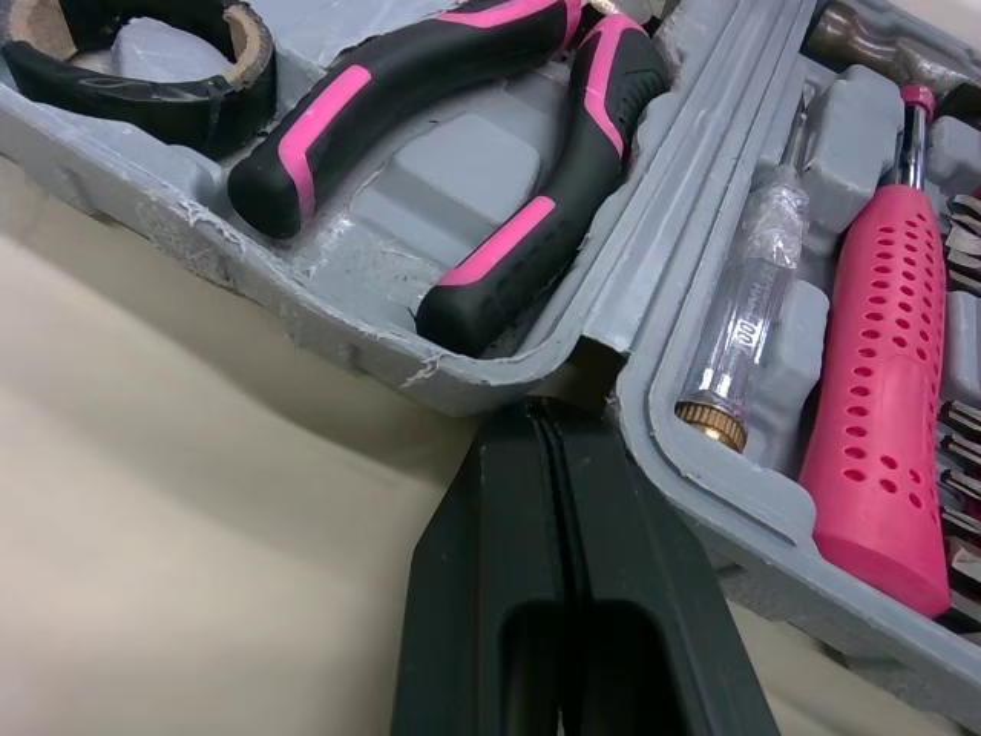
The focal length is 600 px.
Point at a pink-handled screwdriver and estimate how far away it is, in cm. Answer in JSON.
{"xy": [866, 474], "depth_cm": 9.4}
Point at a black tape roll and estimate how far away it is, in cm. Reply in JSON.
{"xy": [209, 115], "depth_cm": 9.9}
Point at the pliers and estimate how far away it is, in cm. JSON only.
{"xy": [482, 42], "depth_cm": 12.3}
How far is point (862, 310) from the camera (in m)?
0.117
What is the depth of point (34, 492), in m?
0.082
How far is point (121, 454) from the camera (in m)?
0.087
